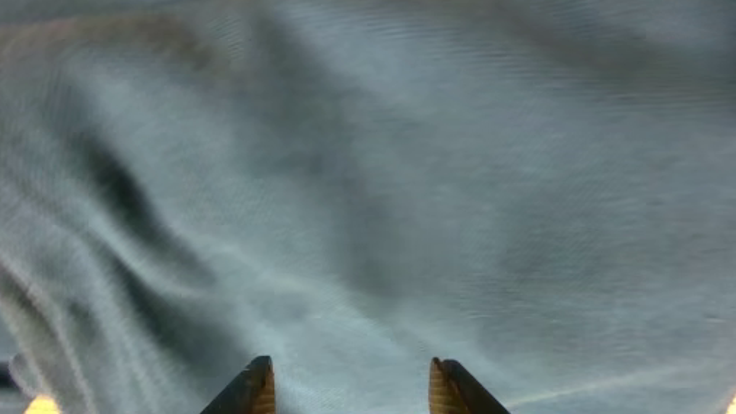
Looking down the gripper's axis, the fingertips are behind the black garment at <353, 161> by 2.4 inches.
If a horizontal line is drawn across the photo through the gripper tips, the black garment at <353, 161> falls above it.
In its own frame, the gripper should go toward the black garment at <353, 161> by 0.1 inches left and 1.0 inches up.
